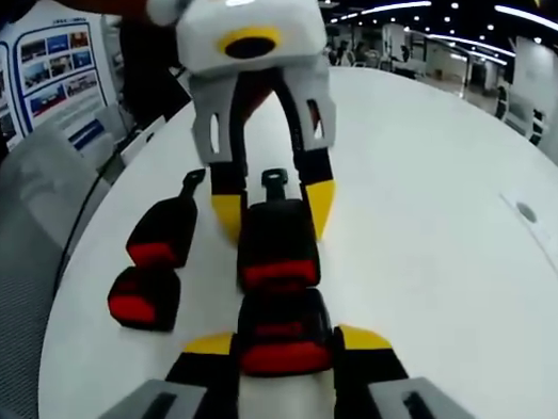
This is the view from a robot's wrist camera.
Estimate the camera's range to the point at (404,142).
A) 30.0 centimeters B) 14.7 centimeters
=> A
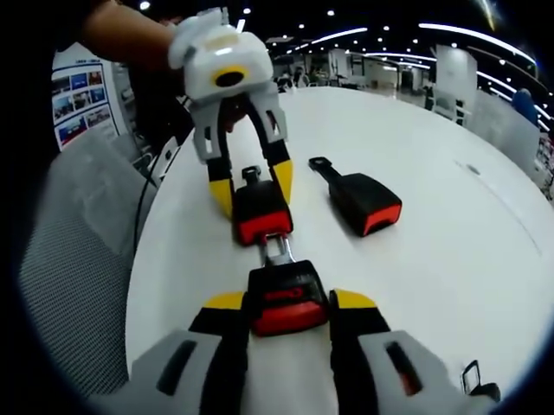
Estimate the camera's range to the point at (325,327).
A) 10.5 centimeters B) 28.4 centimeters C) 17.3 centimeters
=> A
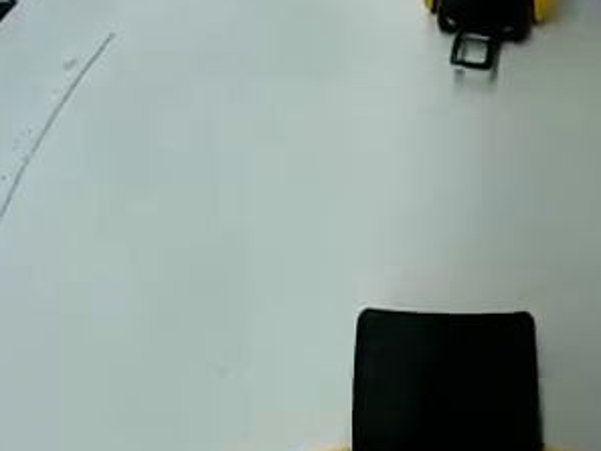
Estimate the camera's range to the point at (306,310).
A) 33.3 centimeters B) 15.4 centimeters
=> B
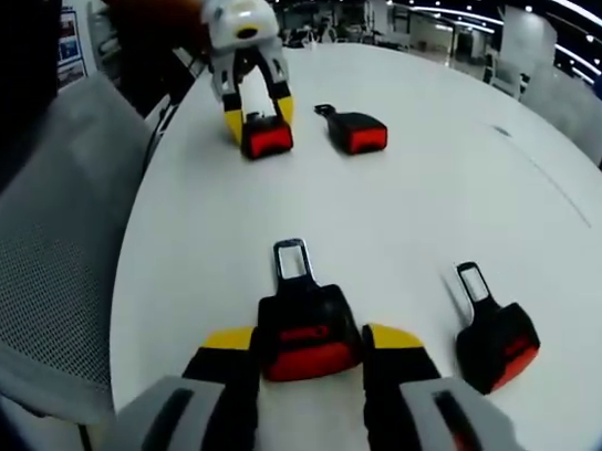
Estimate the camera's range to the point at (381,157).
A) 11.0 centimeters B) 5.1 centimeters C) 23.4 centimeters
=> C
